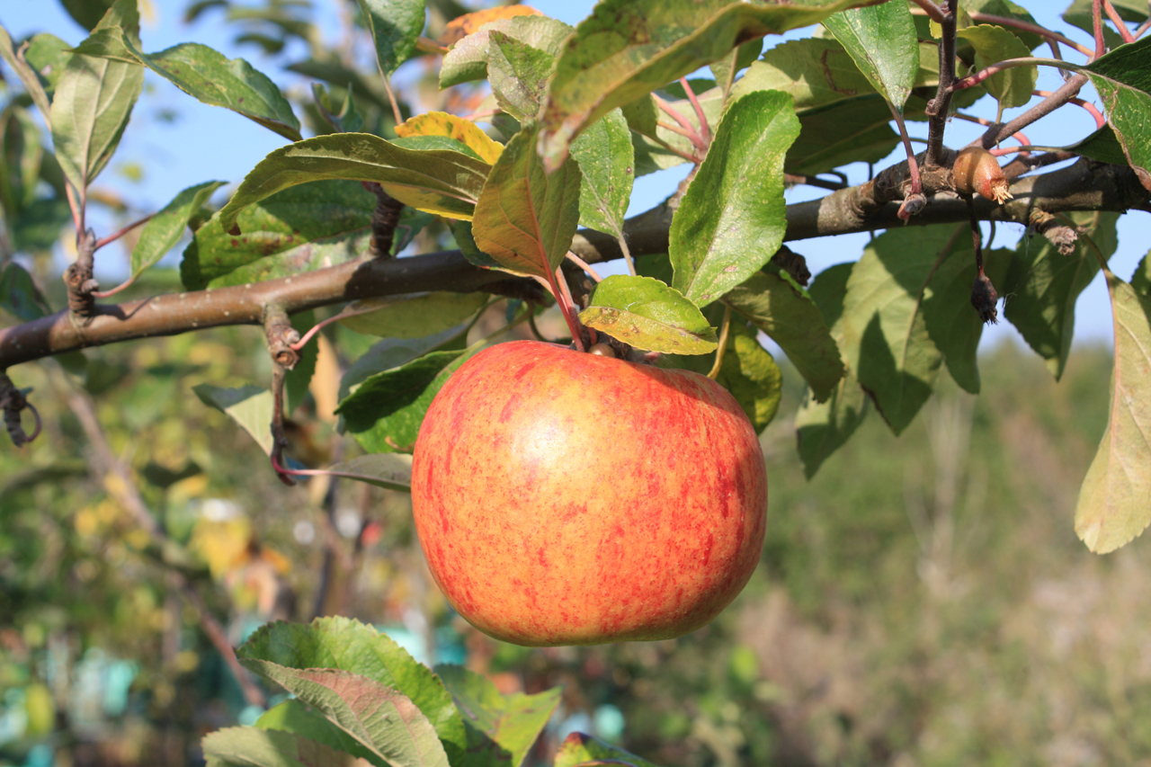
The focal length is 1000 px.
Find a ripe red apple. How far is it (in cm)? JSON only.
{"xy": [584, 496], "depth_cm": 21.3}
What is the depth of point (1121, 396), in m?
0.282
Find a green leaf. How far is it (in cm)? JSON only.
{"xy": [367, 164], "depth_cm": 21.5}
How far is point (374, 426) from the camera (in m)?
0.288
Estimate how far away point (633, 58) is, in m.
0.158
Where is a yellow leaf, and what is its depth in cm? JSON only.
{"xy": [452, 131], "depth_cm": 24.4}
